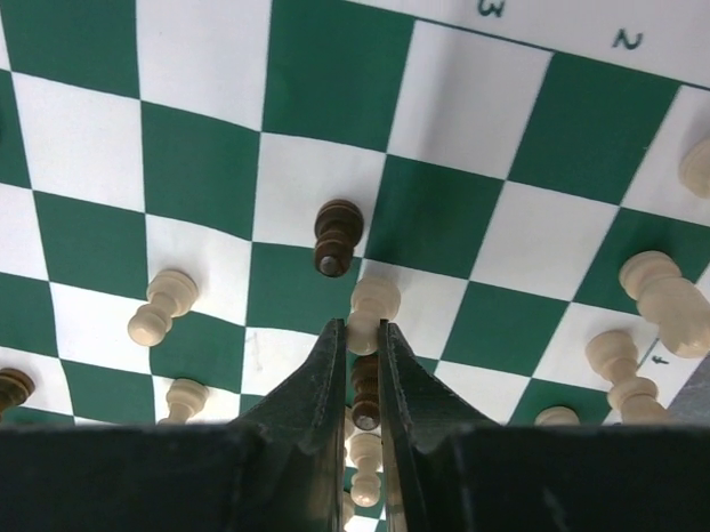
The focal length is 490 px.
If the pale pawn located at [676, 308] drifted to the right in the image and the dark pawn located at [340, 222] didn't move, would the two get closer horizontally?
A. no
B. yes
A. no
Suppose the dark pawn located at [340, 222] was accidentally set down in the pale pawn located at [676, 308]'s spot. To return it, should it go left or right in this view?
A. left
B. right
A. left
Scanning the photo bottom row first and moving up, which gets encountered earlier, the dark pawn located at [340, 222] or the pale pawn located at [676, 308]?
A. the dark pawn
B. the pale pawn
B. the pale pawn
